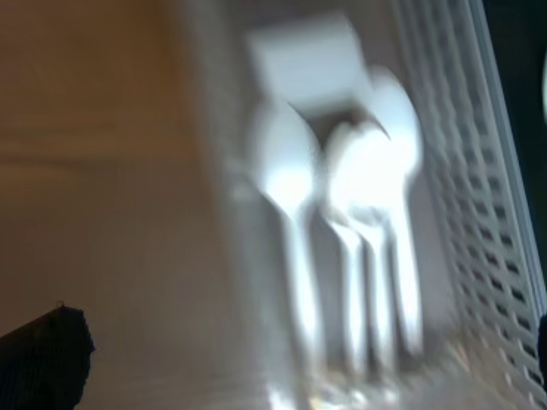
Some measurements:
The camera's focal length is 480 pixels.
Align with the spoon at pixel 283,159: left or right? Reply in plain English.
Relative to my fingers, the spoon at pixel 283,159 is on my left.
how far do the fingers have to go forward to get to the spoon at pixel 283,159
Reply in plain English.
Looking down the gripper's axis, the fingertips are behind the spoon at pixel 283,159 by 8 in.
